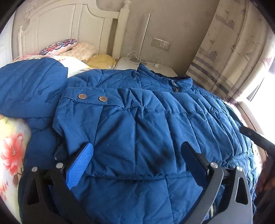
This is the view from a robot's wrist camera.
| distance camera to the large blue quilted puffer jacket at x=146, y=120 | 12 cm |
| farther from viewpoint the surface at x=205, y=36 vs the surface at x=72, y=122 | the surface at x=205, y=36 |
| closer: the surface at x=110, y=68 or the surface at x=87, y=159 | the surface at x=87, y=159 |
